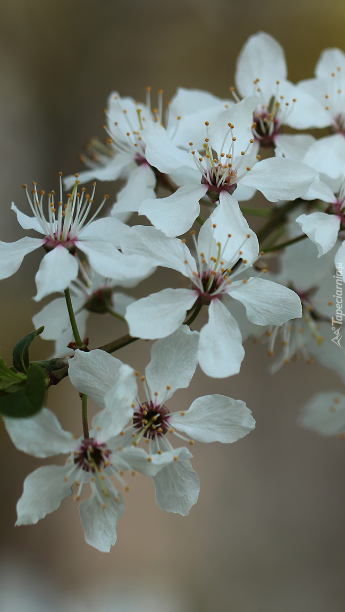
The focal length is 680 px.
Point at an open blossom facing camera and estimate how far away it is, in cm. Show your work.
Pixel: (84, 462)
Endpoints: (34, 523), (133, 374)
Size in the image = sqrt((133 - 34)^2 + (523 - 374)^2) = 179 px
Physical size ≈ 2.2 cm
Depth = focal length * physical size / size in the image = 680 * 2.2 / 179 = 8.4 cm
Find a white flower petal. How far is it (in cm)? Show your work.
Pixel: (215, 419)
Endpoints: (169, 420), (253, 418)
Size in the image = sqrt((253 - 169)^2 + (420 - 418)^2) = 84 px
Physical size ≈ 1.1 cm
Depth = focal length * physical size / size in the image = 680 * 1.1 / 84 = 8.9 cm
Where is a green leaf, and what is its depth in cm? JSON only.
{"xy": [36, 387], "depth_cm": 7.9}
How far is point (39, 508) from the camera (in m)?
0.083
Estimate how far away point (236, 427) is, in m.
0.089
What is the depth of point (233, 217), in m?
0.091
